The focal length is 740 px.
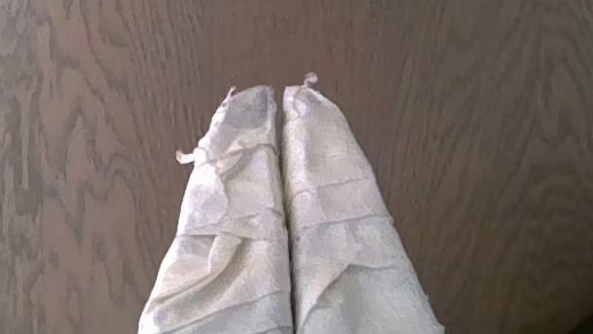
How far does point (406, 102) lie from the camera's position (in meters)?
0.575

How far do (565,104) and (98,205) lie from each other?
36.3cm

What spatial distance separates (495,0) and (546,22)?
42mm

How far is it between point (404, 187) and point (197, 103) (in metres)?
0.171

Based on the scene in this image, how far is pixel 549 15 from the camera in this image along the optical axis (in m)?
0.576

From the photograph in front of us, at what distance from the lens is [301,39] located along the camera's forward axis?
55.9cm

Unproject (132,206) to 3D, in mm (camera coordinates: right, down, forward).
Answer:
(-128, 31, 564)

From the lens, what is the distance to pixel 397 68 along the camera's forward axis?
1.871ft

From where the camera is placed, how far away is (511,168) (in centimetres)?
59.1

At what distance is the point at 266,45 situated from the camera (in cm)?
55.7

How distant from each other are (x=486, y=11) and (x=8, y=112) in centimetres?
36.7

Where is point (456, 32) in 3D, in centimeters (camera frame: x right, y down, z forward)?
(11.7, -10.1, 57.1)

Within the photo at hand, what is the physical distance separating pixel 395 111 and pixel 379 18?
7.0cm

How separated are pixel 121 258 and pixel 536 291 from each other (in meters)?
0.325

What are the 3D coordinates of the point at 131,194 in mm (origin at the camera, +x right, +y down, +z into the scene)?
(-128, 21, 562)

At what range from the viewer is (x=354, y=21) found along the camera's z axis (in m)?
0.561

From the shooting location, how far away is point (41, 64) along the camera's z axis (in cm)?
54.0

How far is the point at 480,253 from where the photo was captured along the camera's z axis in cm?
59.8
